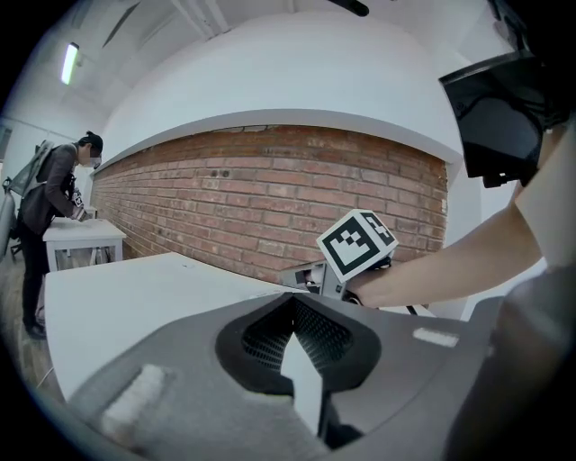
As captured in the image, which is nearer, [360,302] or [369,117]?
[360,302]

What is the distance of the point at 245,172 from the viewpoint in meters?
0.542

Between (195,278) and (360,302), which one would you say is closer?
(360,302)

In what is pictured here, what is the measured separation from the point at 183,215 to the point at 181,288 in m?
0.430

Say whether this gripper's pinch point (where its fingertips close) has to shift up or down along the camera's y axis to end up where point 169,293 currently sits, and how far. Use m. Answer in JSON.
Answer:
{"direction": "down", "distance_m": 0.128}

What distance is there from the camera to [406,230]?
44.0 cm

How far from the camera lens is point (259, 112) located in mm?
412

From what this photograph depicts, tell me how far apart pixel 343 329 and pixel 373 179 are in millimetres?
560

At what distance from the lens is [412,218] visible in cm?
43.5

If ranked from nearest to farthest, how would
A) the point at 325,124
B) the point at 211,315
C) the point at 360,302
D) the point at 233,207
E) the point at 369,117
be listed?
the point at 211,315, the point at 360,302, the point at 369,117, the point at 325,124, the point at 233,207

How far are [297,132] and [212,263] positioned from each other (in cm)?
68.9

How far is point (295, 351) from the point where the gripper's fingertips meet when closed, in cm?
21.4

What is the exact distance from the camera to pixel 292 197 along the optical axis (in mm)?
513

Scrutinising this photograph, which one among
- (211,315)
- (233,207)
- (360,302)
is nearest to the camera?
(211,315)

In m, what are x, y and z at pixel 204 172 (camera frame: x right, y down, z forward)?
(-0.415, -0.277, 0.575)

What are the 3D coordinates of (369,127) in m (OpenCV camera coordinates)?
(0.289, -0.367, 0.381)

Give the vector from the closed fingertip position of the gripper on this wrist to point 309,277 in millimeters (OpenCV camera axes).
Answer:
(22, 22, 90)

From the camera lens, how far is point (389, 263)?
0.147 m

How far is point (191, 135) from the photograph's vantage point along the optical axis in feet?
1.945

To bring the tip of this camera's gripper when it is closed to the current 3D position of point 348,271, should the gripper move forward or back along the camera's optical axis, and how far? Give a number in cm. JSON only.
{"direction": "forward", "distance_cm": 3.2}

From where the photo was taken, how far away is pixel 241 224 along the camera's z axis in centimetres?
54.4

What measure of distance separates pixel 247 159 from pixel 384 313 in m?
0.638

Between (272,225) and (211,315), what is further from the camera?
(272,225)

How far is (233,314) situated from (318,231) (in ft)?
1.476

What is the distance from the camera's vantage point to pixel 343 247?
152 mm

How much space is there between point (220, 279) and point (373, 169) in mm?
720

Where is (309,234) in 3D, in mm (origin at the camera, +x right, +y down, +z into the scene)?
(74, 22, 503)
